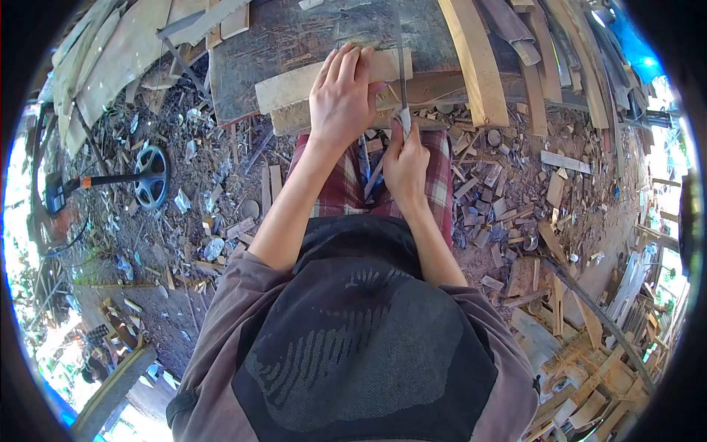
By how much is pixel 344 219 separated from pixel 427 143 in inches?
10.92

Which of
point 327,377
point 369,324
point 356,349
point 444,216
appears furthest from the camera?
point 444,216

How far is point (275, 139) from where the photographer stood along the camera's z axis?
3.141ft

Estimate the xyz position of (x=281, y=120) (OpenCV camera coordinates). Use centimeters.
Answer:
(-12.6, -19.1, 36.3)

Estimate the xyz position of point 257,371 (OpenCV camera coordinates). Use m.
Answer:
(-0.081, 0.126, 0.155)

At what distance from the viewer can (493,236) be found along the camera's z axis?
1001 mm

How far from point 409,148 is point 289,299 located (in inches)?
9.72

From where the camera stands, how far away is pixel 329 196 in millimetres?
438

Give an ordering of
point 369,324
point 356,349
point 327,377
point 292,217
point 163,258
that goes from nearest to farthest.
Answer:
point 327,377 → point 356,349 → point 369,324 → point 292,217 → point 163,258

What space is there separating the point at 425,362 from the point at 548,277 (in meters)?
1.489

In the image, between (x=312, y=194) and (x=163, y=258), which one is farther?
(x=163, y=258)

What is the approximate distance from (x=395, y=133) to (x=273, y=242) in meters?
0.227

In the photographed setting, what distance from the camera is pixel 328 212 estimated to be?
1.445 feet

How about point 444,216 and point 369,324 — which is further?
point 444,216

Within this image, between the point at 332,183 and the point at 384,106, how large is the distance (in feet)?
0.600

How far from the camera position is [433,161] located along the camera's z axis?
18.98 inches

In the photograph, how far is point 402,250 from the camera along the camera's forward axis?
1.328 feet

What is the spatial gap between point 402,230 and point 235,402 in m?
0.389

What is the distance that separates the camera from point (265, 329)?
200 mm

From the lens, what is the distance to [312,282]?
268 millimetres

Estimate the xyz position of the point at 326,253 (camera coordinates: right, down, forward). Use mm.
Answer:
(-40, 44, 362)

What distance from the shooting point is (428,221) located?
13.50 inches

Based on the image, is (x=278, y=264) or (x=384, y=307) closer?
(x=384, y=307)
